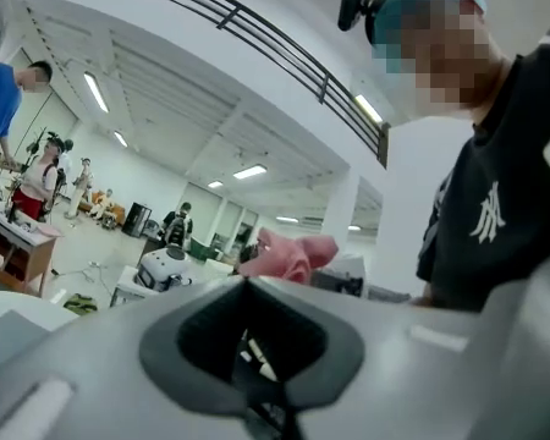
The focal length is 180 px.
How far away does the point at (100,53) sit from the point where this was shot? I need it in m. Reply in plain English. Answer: The camera is 1.01 m from the point at (100,53).
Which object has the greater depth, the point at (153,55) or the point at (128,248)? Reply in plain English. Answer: The point at (128,248) is more distant.
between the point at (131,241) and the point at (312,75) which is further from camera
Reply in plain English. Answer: Looks like the point at (131,241).
